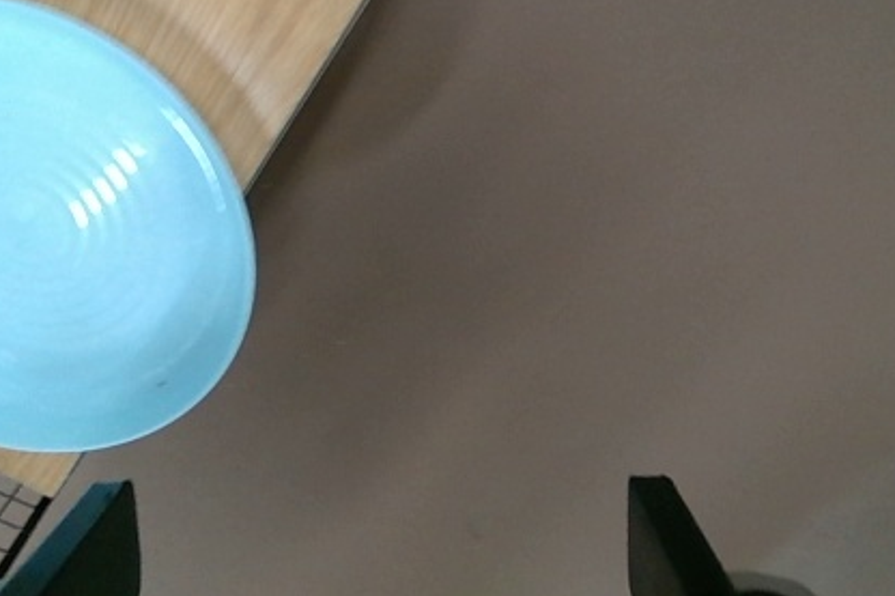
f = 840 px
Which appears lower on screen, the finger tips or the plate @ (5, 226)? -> In the picture, the finger tips appear lower than the plate @ (5, 226).
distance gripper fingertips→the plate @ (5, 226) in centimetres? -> I'd put it at 21.8cm.
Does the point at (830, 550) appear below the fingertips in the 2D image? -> Yes.
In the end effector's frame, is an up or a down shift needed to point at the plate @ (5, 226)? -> It's up.
